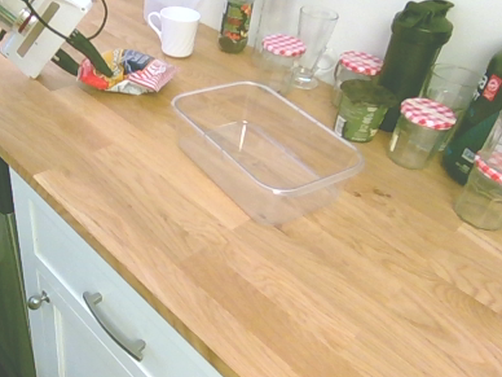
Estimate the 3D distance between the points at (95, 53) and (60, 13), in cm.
9.2
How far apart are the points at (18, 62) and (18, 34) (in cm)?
6.0
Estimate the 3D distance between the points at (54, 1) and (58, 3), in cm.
0.8
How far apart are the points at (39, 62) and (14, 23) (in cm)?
9.2
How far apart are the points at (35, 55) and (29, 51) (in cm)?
1.3
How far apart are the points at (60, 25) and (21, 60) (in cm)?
11.7
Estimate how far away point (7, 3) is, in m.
0.81
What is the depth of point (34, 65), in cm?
91.5
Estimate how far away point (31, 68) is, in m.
0.92
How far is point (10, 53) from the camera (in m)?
0.91
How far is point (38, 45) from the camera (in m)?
0.88
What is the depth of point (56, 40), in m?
0.87
